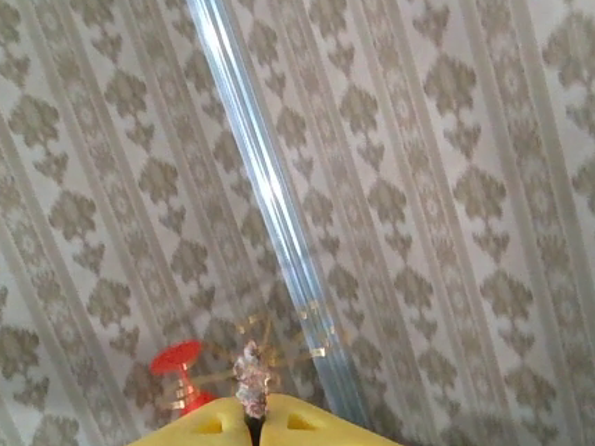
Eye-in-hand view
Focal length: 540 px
- In the actual world, point (426, 441) is how far from point (45, 61), in cm? Round it.
- 83 cm
- Is point (298, 340) or point (45, 61) the nearer one?
- point (45, 61)
- From point (402, 359), how far is point (298, 340), in cm? Round it.
- 19 cm
- What distance is point (402, 359) from the camera at, in cm? Round it.
- 89 cm
